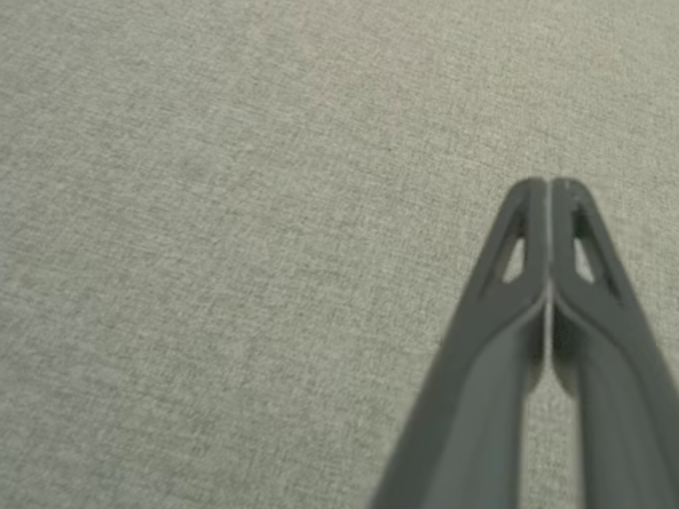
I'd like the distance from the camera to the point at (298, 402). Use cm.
18.2 centimeters
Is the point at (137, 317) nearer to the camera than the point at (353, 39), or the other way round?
The point at (137, 317)
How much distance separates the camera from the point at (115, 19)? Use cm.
25.9 centimeters
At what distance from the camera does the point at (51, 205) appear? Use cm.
20.8 centimeters
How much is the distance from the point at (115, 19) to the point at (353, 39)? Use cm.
8.6 centimeters
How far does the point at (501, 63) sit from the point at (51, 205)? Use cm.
17.7 centimeters
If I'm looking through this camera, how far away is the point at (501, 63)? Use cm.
27.6 centimeters
